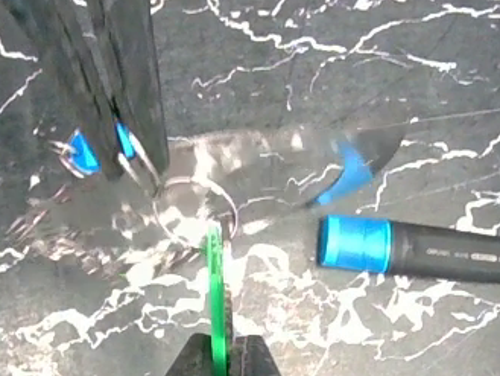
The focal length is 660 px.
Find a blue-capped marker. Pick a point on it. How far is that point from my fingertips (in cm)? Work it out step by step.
Where the fingertips would meet: at (226, 348), depth ≈ 14.9 cm
Blue-capped marker: at (365, 244), depth ≈ 32.7 cm
Forward = object depth - fingertip depth = 32.7 - 14.9 = 17.8 cm
Right of the fingertips ≈ 6.0 cm
Down from the fingertips ≈ -3.0 cm
Total distance = √(forward² + right² + down²) = √(17.8² + 6.0² + (-3.0)²) = 19.0 cm
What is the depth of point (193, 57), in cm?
34.1
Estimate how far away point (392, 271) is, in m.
0.332
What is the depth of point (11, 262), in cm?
32.2
